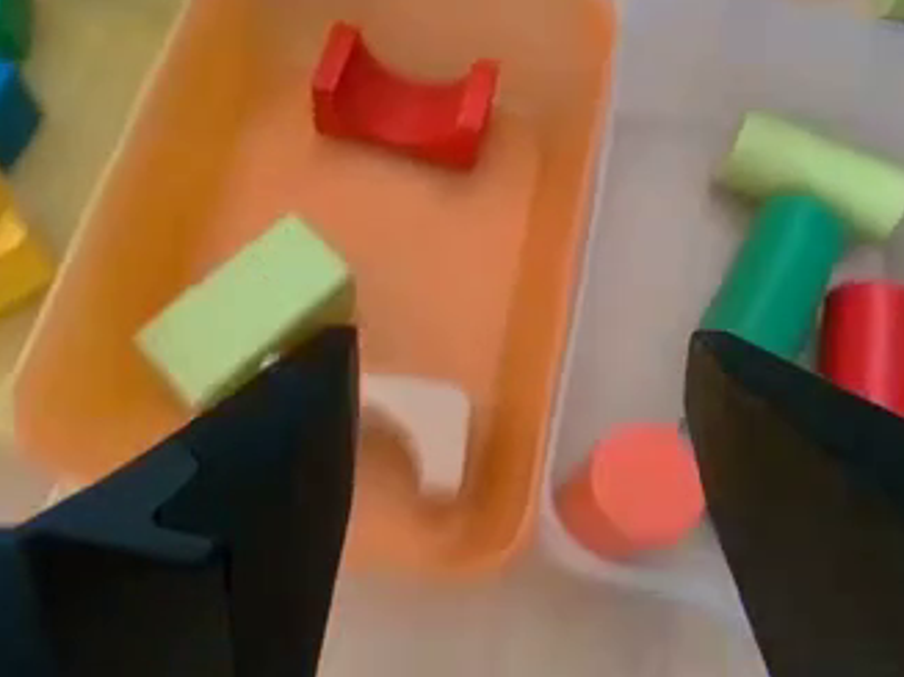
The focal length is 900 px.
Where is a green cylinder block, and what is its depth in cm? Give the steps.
Pixel: (778, 277)
Endpoints: (738, 255), (826, 289)
Apparent span = √((826 - 738)² + (289 - 255)²) = 94 px
Real span ≈ 2.8 cm
Depth = focal length × real span / apparent span = 900 × 2.8 / 94 = 26.8 cm
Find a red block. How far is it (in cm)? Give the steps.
Pixel: (421, 120)
Endpoints: (313, 75), (488, 118)
Apparent span = √((488 - 313)² + (118 - 75)²) = 180 px
Real span ≈ 6.1 cm
Depth = focal length × real span / apparent span = 900 × 6.1 / 180 = 30.5 cm
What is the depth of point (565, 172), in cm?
28.9
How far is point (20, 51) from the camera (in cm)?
33.2
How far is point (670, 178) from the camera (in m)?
0.33
